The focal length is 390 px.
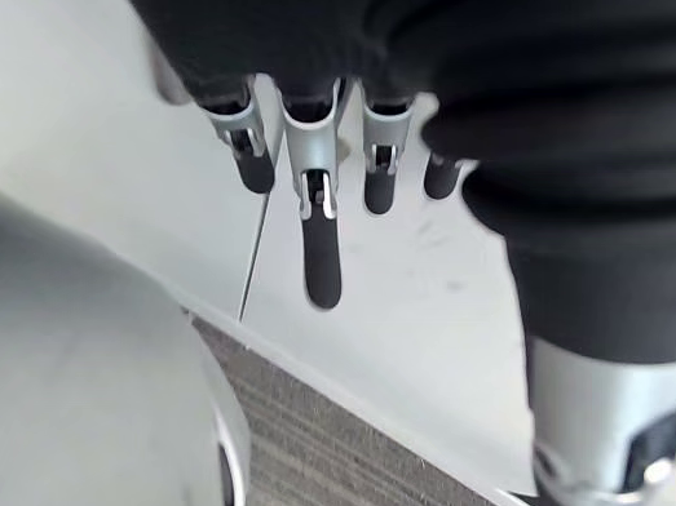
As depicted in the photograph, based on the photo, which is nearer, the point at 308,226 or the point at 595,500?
the point at 595,500

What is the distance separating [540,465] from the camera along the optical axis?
0.08m

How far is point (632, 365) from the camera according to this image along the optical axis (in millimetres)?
58

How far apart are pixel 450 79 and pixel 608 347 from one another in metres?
0.05

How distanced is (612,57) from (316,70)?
0.05 meters

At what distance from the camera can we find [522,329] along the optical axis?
0.235ft

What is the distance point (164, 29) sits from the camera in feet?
0.24

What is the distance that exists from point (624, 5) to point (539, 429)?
72 mm

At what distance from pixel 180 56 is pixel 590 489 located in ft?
0.38

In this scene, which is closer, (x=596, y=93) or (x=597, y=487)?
(x=596, y=93)

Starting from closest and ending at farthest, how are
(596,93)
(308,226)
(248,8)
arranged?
(596,93), (248,8), (308,226)

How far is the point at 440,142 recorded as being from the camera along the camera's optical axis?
0.06m

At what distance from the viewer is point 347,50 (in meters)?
0.07

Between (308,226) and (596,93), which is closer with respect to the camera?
(596,93)

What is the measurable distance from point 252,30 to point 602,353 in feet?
0.26

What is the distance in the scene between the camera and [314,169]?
0.485 ft

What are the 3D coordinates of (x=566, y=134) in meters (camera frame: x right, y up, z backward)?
(0.028, 0.014, -0.044)

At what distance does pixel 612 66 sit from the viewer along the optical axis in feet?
0.13

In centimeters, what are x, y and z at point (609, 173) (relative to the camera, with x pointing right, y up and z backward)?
(3.3, 1.0, -4.4)

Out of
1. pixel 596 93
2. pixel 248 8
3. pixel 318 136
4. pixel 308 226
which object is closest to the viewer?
pixel 596 93

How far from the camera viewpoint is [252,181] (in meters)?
0.16

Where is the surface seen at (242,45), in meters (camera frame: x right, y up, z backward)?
(-0.018, 0.039, -0.074)
